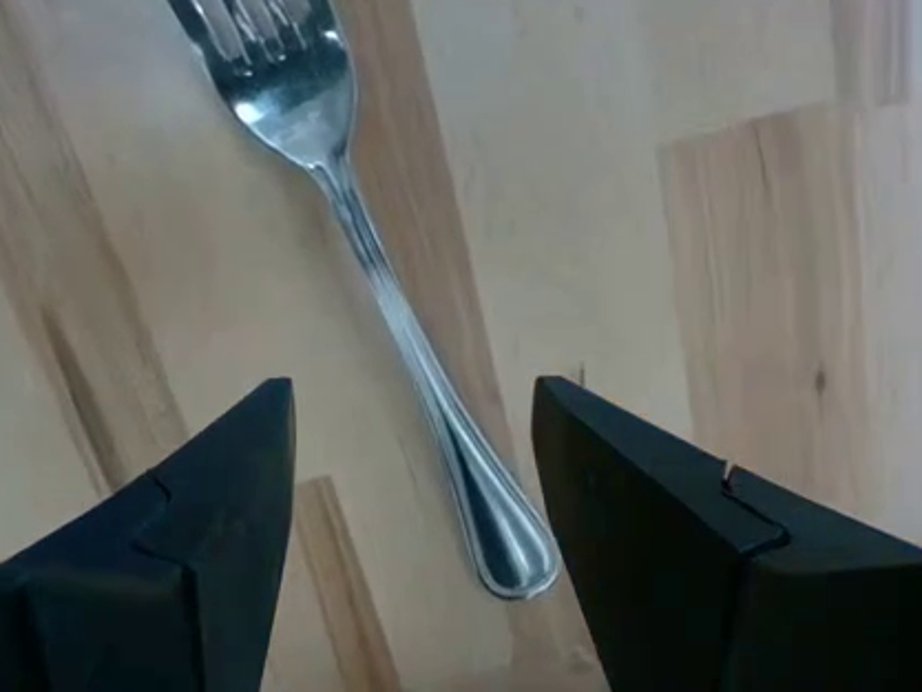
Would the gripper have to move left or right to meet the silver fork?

To grasp the silver fork, the jaws have to slide left.

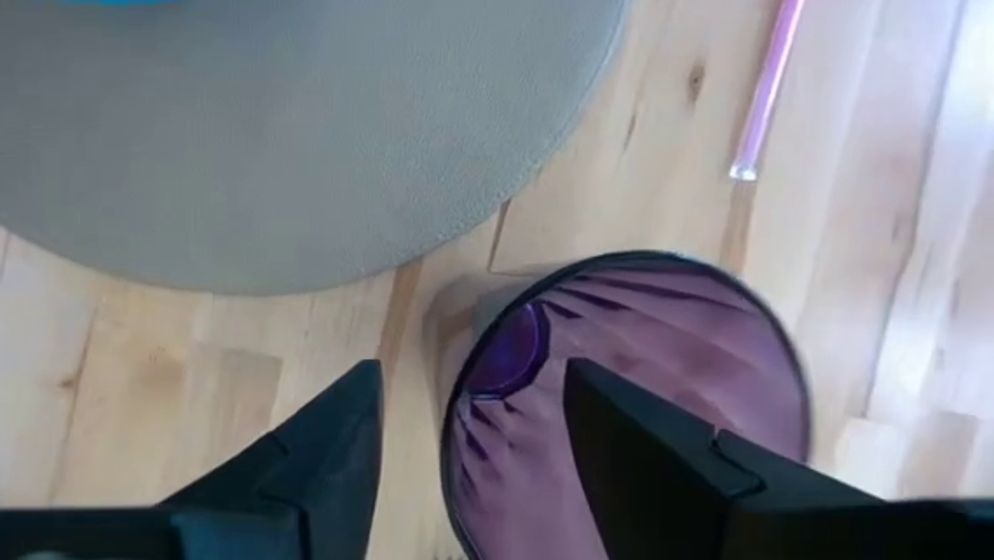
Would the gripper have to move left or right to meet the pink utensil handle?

To grasp the pink utensil handle, the jaws have to slide right.

